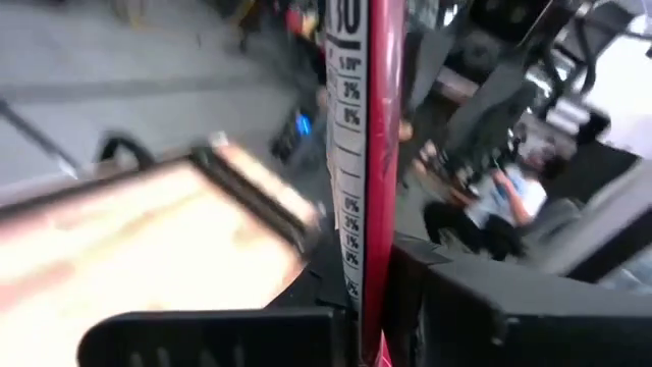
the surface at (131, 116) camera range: 200.8 centimetres
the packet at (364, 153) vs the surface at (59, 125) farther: the surface at (59, 125)
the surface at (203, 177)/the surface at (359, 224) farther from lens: the surface at (203, 177)
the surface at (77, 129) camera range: 166.6 centimetres
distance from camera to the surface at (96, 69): 220.0 centimetres
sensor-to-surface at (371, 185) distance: 6.4 centimetres
